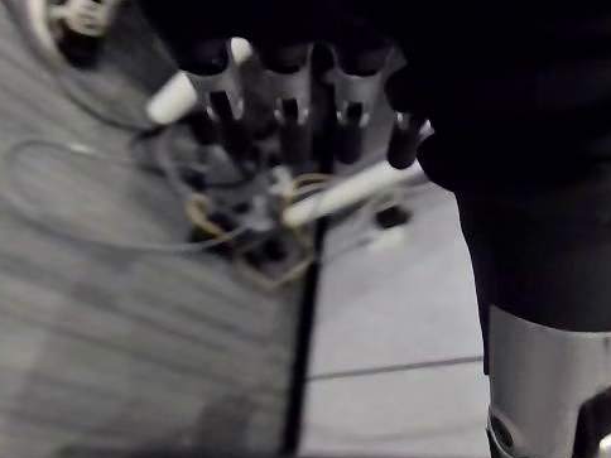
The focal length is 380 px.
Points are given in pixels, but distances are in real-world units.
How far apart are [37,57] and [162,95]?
0.677 feet

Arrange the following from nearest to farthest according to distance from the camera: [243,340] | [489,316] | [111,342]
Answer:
[489,316]
[111,342]
[243,340]

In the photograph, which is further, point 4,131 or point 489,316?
point 4,131

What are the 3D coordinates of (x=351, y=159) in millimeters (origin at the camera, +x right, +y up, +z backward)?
(22, 32, -178)

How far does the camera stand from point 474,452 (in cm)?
50.9

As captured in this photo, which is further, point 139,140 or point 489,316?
point 139,140

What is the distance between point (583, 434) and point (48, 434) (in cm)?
61.7

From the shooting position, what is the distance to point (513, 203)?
0.259 ft

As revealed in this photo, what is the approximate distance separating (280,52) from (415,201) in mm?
748

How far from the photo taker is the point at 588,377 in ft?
0.347

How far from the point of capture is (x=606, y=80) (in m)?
0.068

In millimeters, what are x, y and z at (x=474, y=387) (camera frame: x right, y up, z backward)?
(250, -236, -554)

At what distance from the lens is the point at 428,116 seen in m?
0.072

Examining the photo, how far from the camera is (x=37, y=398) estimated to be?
52.3cm

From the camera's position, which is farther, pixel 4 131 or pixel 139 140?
pixel 139 140

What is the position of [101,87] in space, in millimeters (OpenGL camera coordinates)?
(-391, 272, -762)

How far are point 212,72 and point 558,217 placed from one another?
0.097 metres

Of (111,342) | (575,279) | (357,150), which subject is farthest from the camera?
(111,342)

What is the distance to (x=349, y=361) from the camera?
0.740 metres

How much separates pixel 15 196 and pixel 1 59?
0.806ft

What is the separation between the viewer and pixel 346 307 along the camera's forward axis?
81.3 centimetres

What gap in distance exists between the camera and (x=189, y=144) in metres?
0.851

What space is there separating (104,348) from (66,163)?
31.3 centimetres
